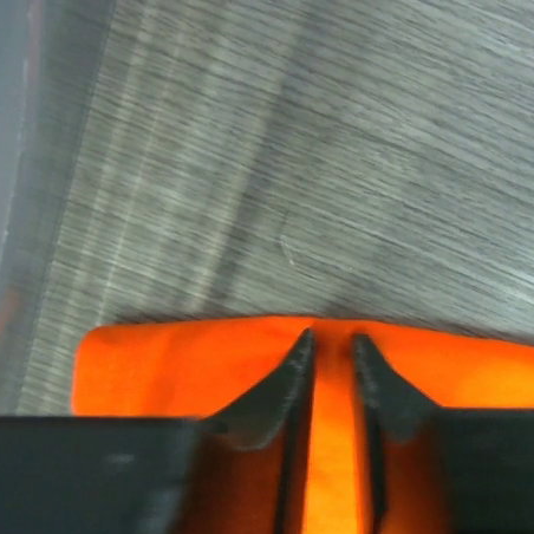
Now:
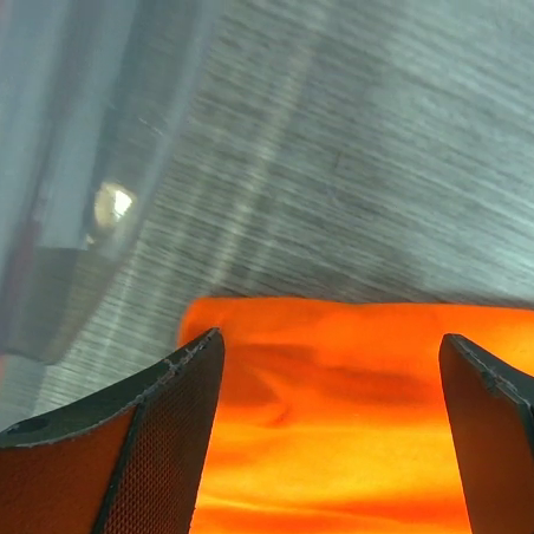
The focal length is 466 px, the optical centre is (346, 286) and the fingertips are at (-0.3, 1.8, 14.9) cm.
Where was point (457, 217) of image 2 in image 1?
[416, 278]
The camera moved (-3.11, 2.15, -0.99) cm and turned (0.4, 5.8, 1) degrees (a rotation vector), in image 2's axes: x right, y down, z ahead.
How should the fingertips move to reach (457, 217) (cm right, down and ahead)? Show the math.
In image 1: (416, 278)
Lens distortion: small
With the camera's turn undone = (416, 278) rotated by (-0.4, -5.8, -1) degrees = (368, 281)
Disparity in x = 368 − 457 = -89 px
Pixels from centre = 368 − 346 = 22 px
Depth = (focal length × move right − pixels from centre × move ahead) ÷ disparity = (466 × (-3.11) − 22 × (-0.99)) ÷ (-89) = (-1449.26 − (-21.78)) ÷ (-89) = -1427.48 ÷ (-89) = 16.0 cm
Right of the camera = (x − centre x) × depth ÷ focal length = (457 − 346) × 16.0 ÷ 466 = 3.8 cm
Down from the camera = (y − centre y) × depth ÷ focal length = (217 − 286) × 16.0 ÷ 466 = -2.4 cm
From the fingertips = (right, down, depth) − fingertips = (3.8, -2.4, 16.0) − (-0.3, 1.8, 14.9) = (4.1, -4.2, 1.1) cm
Is that point where the fingertips would close? no
